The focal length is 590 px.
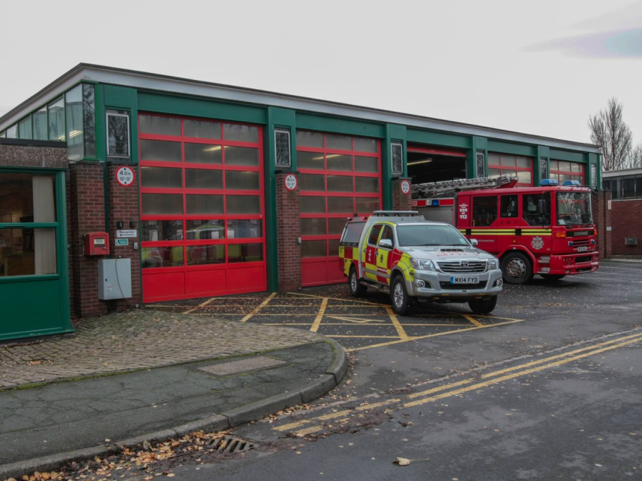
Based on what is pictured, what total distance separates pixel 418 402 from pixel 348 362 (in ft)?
6.89

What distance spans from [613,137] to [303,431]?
60.7 metres

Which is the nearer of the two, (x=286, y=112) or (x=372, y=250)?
(x=372, y=250)

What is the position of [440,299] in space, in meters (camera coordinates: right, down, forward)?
(2.38, 1.18, 11.83)

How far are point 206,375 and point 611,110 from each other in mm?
59841

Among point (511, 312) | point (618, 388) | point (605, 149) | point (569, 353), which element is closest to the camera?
point (618, 388)

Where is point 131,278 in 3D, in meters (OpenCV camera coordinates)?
(-4.29, 0.85, 13.45)

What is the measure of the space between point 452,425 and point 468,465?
968 millimetres

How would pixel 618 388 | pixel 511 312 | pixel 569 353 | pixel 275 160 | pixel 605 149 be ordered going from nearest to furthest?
pixel 618 388
pixel 569 353
pixel 511 312
pixel 275 160
pixel 605 149

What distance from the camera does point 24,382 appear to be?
693cm

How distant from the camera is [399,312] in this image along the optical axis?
12.5 metres

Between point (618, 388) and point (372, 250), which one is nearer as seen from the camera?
point (618, 388)

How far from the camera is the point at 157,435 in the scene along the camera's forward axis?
518 cm

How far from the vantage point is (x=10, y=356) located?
8.69m

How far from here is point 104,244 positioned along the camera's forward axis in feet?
41.6

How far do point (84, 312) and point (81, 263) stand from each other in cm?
104

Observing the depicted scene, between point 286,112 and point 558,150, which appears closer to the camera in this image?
point 286,112

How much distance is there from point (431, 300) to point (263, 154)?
7.30 meters

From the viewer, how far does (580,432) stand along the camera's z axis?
5.24 metres

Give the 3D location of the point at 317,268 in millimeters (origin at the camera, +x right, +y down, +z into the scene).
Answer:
(-108, 841, 18001)

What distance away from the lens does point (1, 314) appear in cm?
949

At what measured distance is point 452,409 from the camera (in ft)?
19.8

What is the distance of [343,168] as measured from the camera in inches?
742
